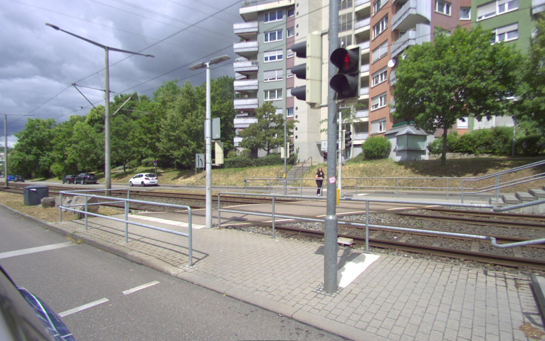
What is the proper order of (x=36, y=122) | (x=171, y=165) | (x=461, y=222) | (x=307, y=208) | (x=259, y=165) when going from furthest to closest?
1. (x=36, y=122)
2. (x=171, y=165)
3. (x=259, y=165)
4. (x=307, y=208)
5. (x=461, y=222)

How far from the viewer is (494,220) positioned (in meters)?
7.55

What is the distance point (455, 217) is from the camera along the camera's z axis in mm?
8022

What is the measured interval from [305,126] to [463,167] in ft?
71.4

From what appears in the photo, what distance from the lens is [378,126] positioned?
32.8 m

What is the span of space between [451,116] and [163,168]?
44.1 meters

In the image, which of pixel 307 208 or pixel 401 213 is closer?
pixel 401 213

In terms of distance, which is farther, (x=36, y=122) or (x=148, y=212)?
(x=36, y=122)

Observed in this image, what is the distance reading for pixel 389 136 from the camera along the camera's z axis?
29.2 m

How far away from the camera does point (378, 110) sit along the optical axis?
107ft

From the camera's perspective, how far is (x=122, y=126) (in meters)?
43.5

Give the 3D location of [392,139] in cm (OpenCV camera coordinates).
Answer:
(1243, -295, 2828)

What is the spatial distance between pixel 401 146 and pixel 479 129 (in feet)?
19.6

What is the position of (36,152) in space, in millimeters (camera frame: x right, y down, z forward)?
(-54285, -3915, 66370)

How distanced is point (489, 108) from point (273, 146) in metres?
21.4

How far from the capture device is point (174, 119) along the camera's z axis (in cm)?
3279

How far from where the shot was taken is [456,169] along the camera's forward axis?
18513 millimetres

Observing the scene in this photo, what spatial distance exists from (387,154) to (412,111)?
800cm

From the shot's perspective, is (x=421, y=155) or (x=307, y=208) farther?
(x=421, y=155)

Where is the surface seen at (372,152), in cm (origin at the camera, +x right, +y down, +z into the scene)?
(1048, -170, 2850)

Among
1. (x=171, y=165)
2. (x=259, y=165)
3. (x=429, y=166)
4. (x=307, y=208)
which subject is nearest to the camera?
(x=307, y=208)

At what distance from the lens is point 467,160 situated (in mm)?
19418

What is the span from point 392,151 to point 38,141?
76.6 meters
